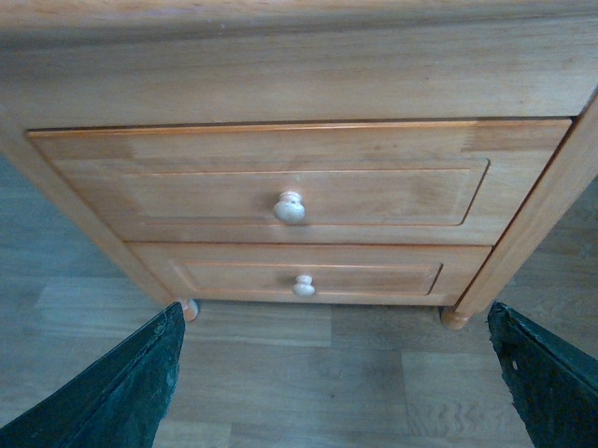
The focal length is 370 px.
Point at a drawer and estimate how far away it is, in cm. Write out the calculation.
Position in the image: (349, 274)
Edge pixels: (152, 272), (472, 276)
Apparent size = √((472 − 152)² + (276 − 272)²) = 320 px
True size ≈ 36.4 cm
Distance from the camera = focal length × true size ÷ apparent size = 370 × 36.4 ÷ 320 = 42.1 cm
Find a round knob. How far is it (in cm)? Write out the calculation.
Position in the image: (290, 210)
Edge pixels: (289, 191), (289, 223)
Apparent size = 223 − 191 = 32 px
True size ≈ 2.5 cm
Distance from the camera = focal length × true size ÷ apparent size = 370 × 2.5 ÷ 32 = 28.9 cm
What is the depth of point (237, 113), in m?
0.237
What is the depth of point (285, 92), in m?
0.221
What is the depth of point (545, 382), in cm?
7.7
